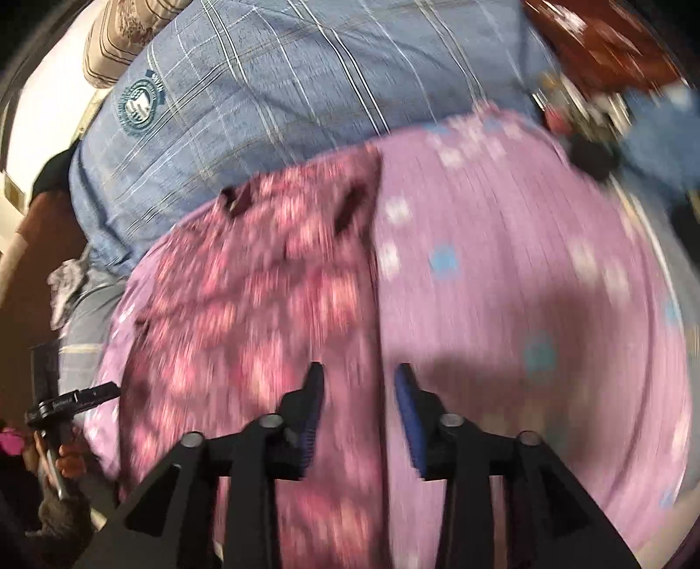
- Is the spot at (179,172) nearer to the camera than the spot at (267,430), or the other way round? Reply in plain English.
- The spot at (267,430), by the look of it.
- How much distance lies between the spot at (565,180) and the spot at (164,272), point to point? No need to be exact. Reply in plain English.
- Close to 590mm.
- The spot at (164,272) or the spot at (565,180), farther from camera? Reply in plain English.
- The spot at (164,272) is farther.
